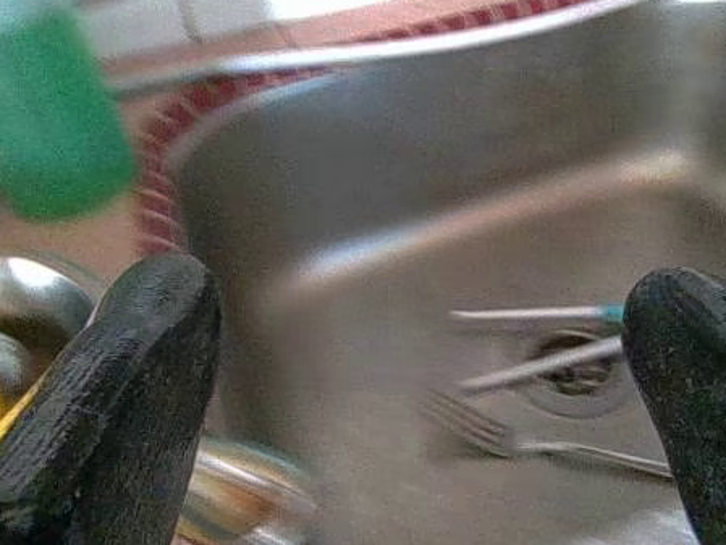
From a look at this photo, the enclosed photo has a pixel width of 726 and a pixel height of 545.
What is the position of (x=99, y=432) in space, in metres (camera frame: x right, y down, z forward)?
(-0.026, 0.016, 0.064)

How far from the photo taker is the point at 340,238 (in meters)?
0.449

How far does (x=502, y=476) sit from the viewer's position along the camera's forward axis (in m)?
0.343

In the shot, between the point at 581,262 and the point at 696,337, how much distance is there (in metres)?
0.384

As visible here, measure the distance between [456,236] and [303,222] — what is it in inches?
4.59

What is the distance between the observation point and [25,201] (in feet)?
0.911

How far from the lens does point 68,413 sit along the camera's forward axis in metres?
0.065

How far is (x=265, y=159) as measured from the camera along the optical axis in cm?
39.8

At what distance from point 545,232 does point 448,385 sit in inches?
5.99

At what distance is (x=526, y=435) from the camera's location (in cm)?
36.0

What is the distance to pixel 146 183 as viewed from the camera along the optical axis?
0.995 feet

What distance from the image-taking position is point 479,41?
1.310 feet

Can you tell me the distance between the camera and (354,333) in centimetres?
42.4

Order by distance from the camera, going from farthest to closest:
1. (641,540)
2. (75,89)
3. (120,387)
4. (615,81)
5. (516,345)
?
1. (615,81)
2. (516,345)
3. (75,89)
4. (641,540)
5. (120,387)

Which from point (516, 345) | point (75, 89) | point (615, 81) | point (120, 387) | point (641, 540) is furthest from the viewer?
point (615, 81)

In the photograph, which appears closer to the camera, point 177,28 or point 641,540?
point 641,540

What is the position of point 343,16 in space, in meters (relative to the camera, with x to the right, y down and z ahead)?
(-0.013, -0.172, 0.437)

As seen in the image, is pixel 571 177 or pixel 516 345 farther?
pixel 571 177

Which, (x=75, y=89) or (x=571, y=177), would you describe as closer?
(x=75, y=89)

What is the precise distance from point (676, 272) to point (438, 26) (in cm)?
35.1

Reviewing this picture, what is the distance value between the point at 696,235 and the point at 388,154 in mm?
224

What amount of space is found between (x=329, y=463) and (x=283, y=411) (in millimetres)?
38

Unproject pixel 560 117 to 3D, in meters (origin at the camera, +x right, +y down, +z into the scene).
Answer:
(0.142, -0.111, 0.463)
